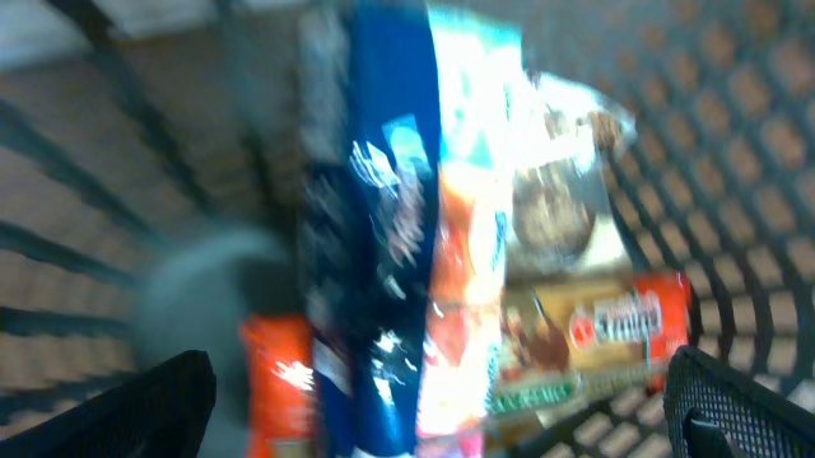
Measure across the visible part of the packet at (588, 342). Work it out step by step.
Actual span ≈ 7.0 cm
Opposite edges: (582, 281), (595, 399)
Apparent span = √((595 − 582)² + (399 − 281)²) = 119 px
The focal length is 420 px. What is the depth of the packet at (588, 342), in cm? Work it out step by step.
Distance = focal length × actual span ÷ apparent span = 420 × 7.0 ÷ 119 = 24.7 cm
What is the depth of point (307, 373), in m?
0.223
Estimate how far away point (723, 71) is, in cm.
23.3
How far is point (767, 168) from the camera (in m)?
0.231
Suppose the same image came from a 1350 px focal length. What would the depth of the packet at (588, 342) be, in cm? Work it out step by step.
Distance = focal length × actual span ÷ apparent span = 1350 × 7.0 ÷ 119 = 79.4 cm
